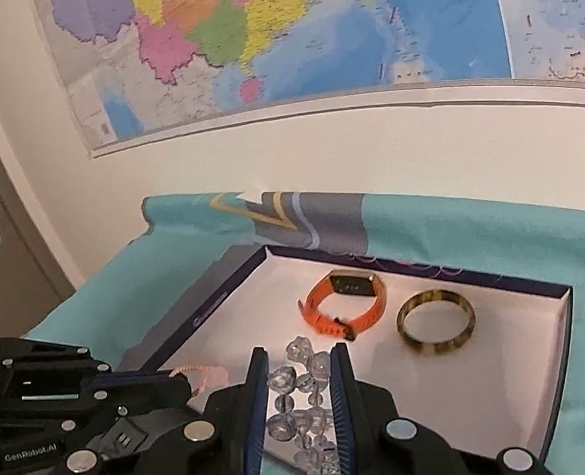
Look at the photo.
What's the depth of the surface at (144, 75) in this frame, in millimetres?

501 millimetres

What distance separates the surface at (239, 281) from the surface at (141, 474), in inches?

12.7 inches

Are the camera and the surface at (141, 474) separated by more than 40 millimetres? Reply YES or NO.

YES

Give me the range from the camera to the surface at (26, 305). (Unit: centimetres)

121.8 centimetres

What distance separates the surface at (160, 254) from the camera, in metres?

0.545 metres

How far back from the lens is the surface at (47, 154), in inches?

36.2 inches

